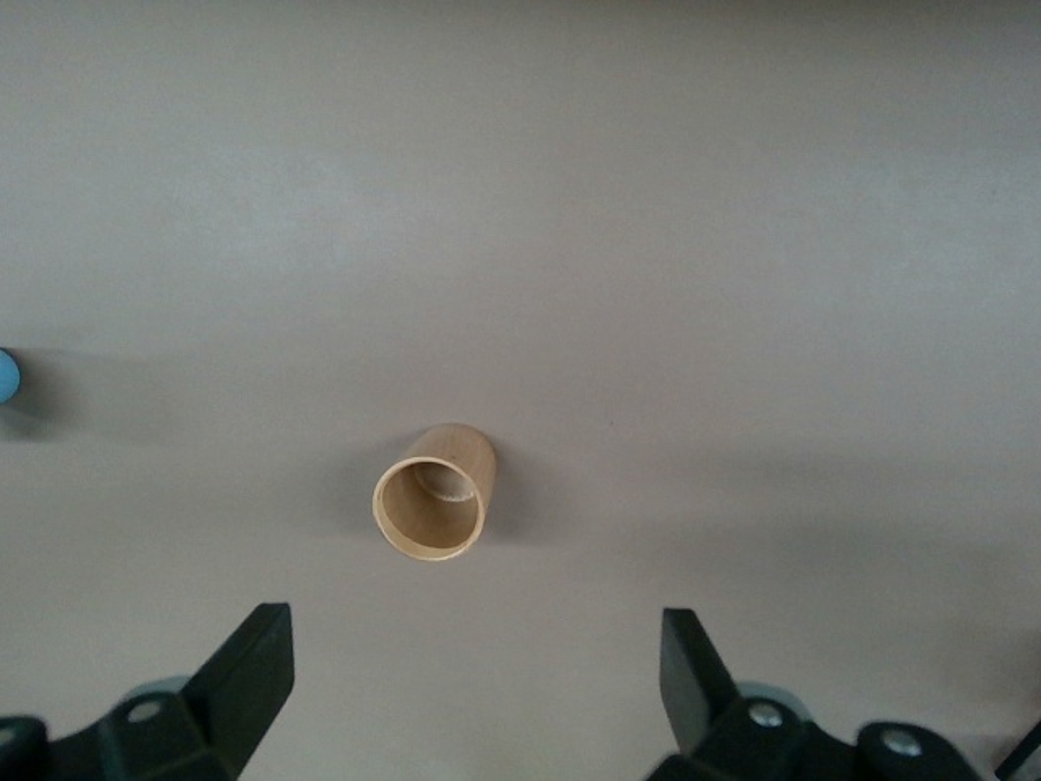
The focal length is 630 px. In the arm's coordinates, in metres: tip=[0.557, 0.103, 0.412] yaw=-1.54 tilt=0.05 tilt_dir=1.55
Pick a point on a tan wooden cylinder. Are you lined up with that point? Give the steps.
Tan wooden cylinder: pixel (431, 497)
Where the gripper would land: (530, 407)
Offset right in the picture ≈ -0.090 m
Offset up in the picture ≈ -0.080 m
Picture right, in the arm's axes = (cos(yaw), sin(yaw)) = (cos(-1.54), sin(-1.54)) = (0.031, -1.000)
Picture up, in the arm's axes = (-sin(yaw), cos(yaw)) = (1.000, 0.031)
Move = offset right · picture right + offset up · picture up = -0.090 · (0.031, -1.000) + (-0.080) · (1.000, 0.031) = (-0.083, 0.088) m
Target = tip + move = (0.557, 0.103) + (-0.083, 0.088) = (0.474, 0.191) m
Distance to move = √((-0.083)² + 0.088²) = 0.121 m
Lined up (within 0.02 m)? 0.121 ≥ 0.02, so no
